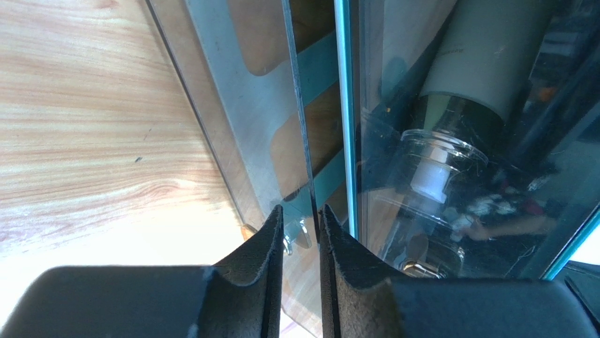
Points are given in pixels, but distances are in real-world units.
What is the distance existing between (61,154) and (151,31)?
0.200ft

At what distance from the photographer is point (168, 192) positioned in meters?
0.16

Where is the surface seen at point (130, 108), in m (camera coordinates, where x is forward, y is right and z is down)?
(0.131, -0.075, -0.028)

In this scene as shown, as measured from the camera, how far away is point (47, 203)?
0.387 ft

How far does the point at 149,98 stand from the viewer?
0.446 ft

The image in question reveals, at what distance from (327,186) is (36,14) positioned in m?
0.23

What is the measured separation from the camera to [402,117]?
0.484 feet

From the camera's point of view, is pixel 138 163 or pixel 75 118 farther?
pixel 138 163

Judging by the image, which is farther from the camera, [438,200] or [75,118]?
[438,200]

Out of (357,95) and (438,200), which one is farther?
(438,200)

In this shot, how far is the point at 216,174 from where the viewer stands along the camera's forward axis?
7.21 inches

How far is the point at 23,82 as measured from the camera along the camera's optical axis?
101 millimetres

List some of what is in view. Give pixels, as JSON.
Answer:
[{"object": "beige bottle", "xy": [486, 49]}, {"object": "clear bottle", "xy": [437, 162]}]

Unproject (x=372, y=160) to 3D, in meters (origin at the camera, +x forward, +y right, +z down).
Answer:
(0.138, 0.031, -0.005)

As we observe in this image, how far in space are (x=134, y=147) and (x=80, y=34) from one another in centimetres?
4.8

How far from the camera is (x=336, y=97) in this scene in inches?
9.91

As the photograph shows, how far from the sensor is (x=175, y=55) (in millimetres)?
137

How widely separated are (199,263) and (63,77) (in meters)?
0.13
